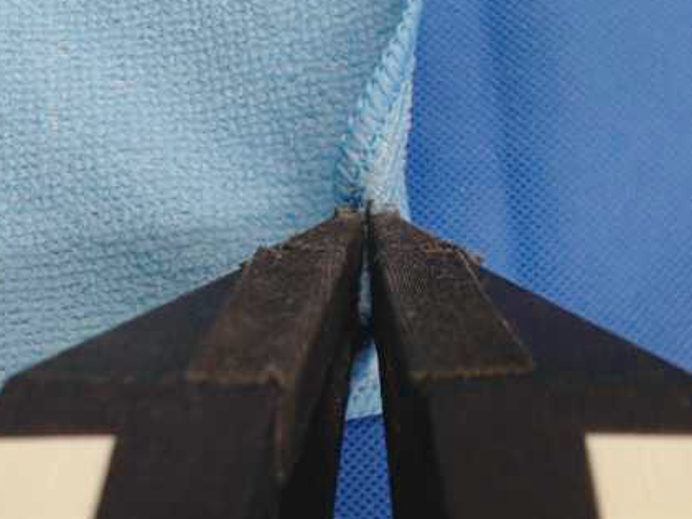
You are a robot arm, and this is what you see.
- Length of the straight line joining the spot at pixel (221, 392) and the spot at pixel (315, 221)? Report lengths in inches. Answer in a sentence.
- Between the spot at pixel (221, 392) and the spot at pixel (315, 221), the distance is 3.7 inches.
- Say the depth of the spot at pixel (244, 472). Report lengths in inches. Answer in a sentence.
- Looking through the camera, the spot at pixel (244, 472) is about 3.1 inches away.
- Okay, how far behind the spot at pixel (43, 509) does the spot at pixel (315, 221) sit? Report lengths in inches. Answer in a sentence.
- The depth of the spot at pixel (315, 221) minus the depth of the spot at pixel (43, 509) comes out to 4.3 inches.
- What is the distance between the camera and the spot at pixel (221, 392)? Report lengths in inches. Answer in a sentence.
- The distance from the camera to the spot at pixel (221, 392) is 3.6 inches.
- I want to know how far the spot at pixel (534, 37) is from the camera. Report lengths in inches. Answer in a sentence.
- In this image, the depth of the spot at pixel (534, 37) is roughly 8.3 inches.
